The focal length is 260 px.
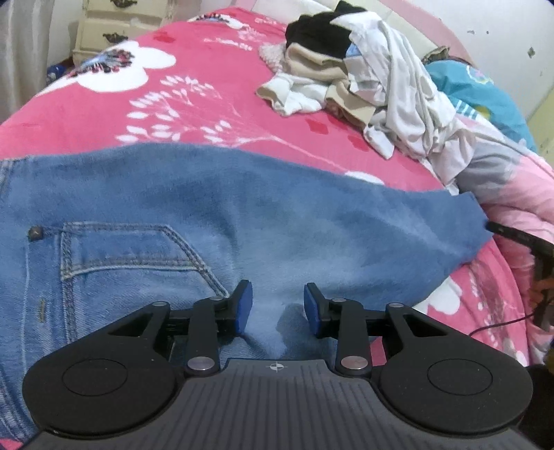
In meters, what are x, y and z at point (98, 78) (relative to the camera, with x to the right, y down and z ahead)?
(-0.230, -0.191, 0.230)

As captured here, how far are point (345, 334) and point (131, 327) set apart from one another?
0.070 metres

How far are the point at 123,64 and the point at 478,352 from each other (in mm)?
451

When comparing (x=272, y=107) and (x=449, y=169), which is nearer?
(x=272, y=107)

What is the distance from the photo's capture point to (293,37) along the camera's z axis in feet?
1.649

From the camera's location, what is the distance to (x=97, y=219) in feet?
0.409

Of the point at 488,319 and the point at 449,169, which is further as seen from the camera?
the point at 449,169

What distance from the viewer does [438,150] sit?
54.4 centimetres

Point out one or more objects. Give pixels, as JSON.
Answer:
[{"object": "stitched back pocket", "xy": [139, 250]}, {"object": "teal pillow", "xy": [484, 93]}, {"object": "pale pink quilt", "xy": [520, 193]}]

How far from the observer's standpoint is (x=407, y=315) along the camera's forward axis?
0.269ft

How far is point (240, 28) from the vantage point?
649mm

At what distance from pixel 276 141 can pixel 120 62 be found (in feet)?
0.883

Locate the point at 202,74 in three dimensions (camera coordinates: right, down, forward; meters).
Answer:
(-0.119, -0.238, 0.342)

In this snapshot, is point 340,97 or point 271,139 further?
point 340,97

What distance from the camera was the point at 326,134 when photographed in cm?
40.3

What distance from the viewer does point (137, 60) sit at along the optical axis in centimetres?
29.1

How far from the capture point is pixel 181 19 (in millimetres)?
835

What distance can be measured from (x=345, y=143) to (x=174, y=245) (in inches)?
14.08
